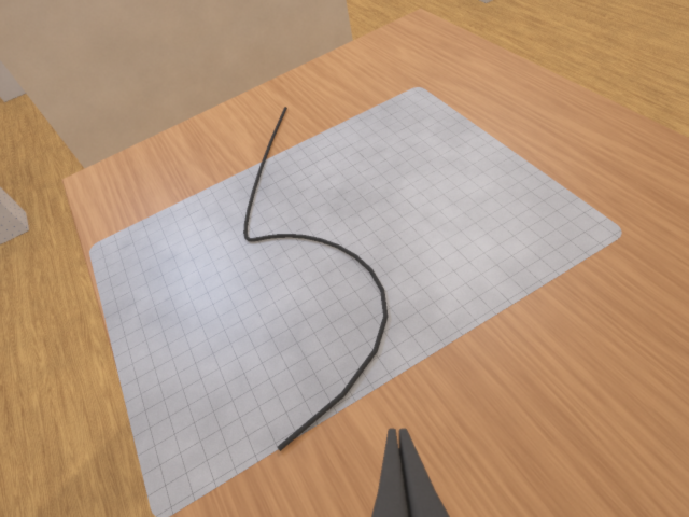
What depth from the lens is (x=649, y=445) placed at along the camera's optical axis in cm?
27.8

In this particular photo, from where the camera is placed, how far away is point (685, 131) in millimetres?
1421

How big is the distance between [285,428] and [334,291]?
0.11 metres

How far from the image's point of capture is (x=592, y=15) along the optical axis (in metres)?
1.90

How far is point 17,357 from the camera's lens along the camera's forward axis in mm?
1334

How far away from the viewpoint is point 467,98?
514mm

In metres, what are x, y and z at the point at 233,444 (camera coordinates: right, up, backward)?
(-0.075, -0.125, -0.322)

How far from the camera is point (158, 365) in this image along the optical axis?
37.1 cm

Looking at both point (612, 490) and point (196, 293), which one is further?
point (196, 293)

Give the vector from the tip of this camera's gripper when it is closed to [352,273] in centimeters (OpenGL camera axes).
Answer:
(-0.7, 3.6, -26.9)

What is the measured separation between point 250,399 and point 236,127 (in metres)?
0.34

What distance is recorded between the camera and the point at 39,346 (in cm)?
134.5

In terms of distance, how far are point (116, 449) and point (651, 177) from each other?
1.18 meters

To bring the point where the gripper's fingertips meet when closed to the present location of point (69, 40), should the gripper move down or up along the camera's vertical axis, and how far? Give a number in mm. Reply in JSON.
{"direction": "up", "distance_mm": 359}

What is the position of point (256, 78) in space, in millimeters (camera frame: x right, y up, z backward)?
(-158, 326, -861)

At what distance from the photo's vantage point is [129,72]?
747mm

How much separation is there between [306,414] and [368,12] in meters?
2.32

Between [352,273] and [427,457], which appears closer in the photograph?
[427,457]

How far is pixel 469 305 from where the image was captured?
0.36 m

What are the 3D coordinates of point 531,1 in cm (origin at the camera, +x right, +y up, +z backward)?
(80.6, 110.7, -205.7)

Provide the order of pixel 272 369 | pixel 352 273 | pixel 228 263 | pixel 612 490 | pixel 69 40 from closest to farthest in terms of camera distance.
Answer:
1. pixel 612 490
2. pixel 272 369
3. pixel 352 273
4. pixel 228 263
5. pixel 69 40

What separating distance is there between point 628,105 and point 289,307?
159.4 centimetres

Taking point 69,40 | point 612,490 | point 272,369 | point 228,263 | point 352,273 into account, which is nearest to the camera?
point 612,490

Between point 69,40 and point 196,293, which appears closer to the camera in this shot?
point 196,293

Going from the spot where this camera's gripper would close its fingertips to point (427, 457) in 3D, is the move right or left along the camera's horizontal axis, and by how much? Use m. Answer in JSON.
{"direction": "right", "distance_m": 0.038}

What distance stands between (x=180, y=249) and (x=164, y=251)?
0.02 metres

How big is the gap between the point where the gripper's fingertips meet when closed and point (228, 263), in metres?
0.33
